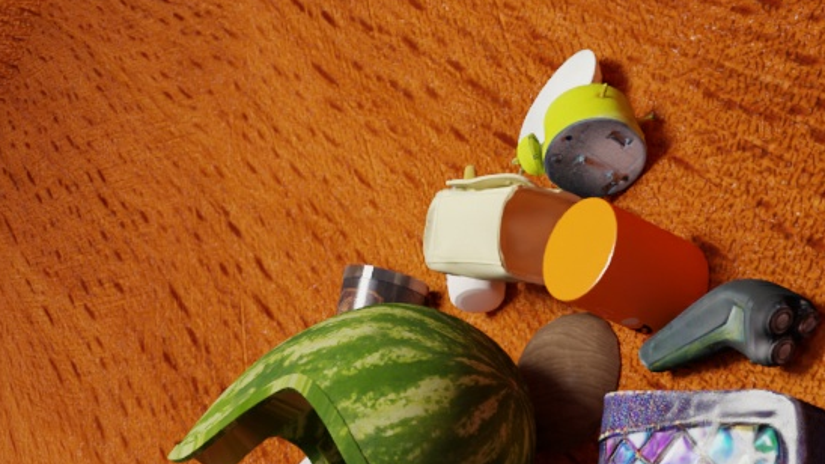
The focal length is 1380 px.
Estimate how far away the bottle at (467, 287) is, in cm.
122.0
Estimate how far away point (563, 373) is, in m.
1.07
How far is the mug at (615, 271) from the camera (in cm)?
102.1
